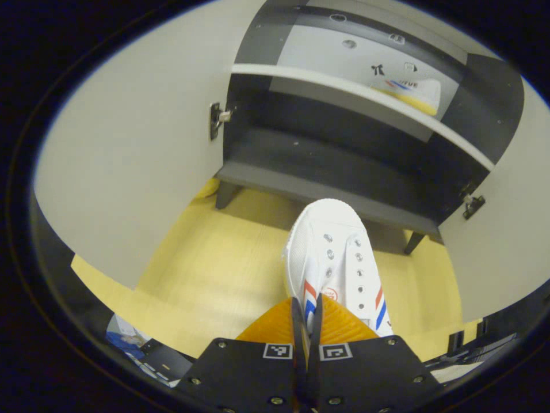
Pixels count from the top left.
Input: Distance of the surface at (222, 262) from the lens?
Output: 270 millimetres.
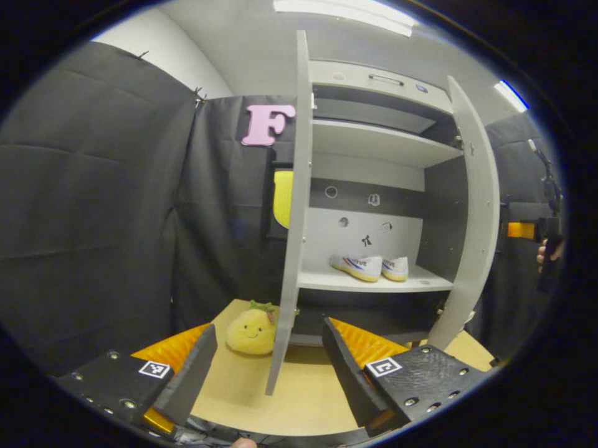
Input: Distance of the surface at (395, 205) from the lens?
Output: 750 millimetres.
